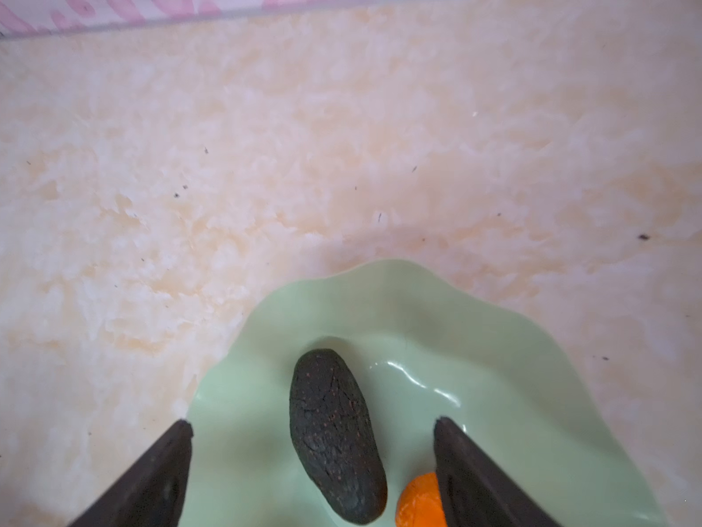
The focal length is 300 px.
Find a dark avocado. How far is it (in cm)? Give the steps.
Pixel: (328, 412)
Opposite edges: (295, 449), (371, 428)
Size in pixels = √((371 − 295)² + (449 − 428)²) = 79 px
Actual size ≈ 4.6 cm
Depth = focal length × actual size ÷ size in pixels = 300 × 4.6 ÷ 79 = 17.5 cm
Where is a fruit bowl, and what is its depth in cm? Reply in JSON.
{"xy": [441, 353], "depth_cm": 18.1}
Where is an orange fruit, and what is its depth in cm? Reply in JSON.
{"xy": [414, 508], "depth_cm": 16.2}
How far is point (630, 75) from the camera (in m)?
0.23
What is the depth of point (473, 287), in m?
0.21
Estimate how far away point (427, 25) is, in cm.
28.1
